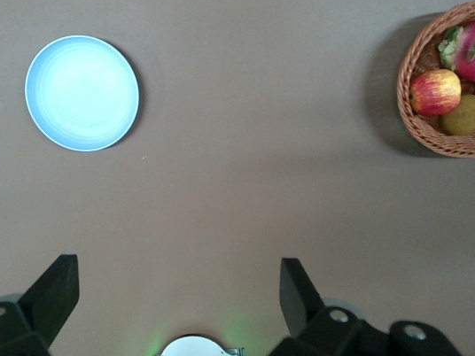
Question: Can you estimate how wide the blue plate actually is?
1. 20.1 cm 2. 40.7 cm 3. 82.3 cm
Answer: 1.

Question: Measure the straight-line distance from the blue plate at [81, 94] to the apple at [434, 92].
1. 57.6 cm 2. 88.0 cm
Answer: 1.

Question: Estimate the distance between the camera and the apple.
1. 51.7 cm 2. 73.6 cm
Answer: 1.

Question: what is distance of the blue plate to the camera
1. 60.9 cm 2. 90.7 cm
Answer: 1.

